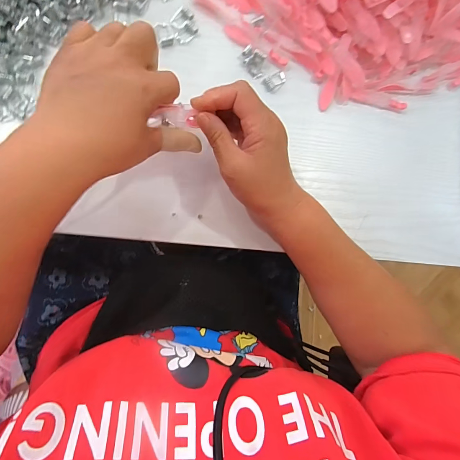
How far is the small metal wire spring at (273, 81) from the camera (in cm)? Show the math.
Opposite edges: (264, 88), (284, 73)
Real span: about 2.7 cm
Span in the image = sqrt((284 - 264)^2 + (88 - 73)^2) = 25 px
Focal length: about 310 px
Distance = focal length * real span / span in the image = 310 * 2.7 / 25 = 33.5 cm
